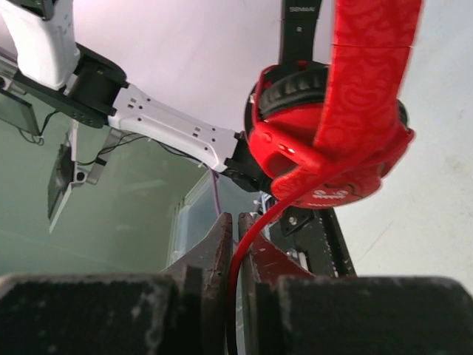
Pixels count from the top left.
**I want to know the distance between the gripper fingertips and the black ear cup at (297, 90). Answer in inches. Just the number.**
2.7

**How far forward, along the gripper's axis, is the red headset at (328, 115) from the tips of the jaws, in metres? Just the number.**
0.021

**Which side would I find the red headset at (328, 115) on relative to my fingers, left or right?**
right

